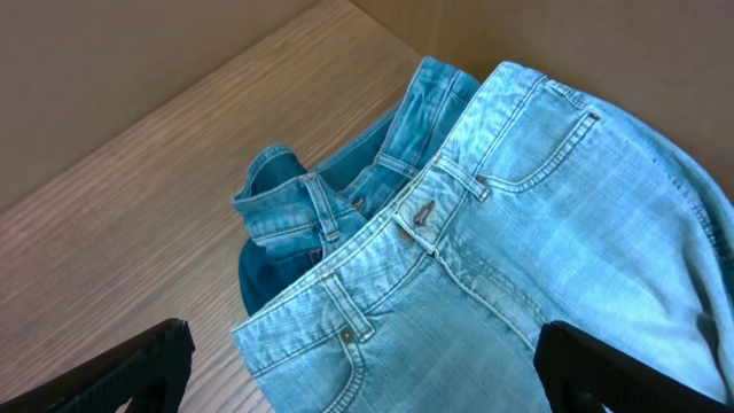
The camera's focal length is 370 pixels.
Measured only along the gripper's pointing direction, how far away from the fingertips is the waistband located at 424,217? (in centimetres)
about 17.5 centimeters
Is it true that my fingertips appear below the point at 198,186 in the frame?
yes
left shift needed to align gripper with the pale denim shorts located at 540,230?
no
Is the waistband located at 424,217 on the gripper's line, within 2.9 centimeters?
no
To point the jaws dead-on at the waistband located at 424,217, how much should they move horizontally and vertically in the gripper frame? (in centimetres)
right: 4.4 centimeters, down: 5.1 centimeters
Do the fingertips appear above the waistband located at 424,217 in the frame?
no
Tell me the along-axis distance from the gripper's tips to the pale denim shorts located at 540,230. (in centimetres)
about 18.1 centimeters
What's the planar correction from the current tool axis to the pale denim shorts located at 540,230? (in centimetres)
right: 13.5 centimeters, down: 6.5 centimeters
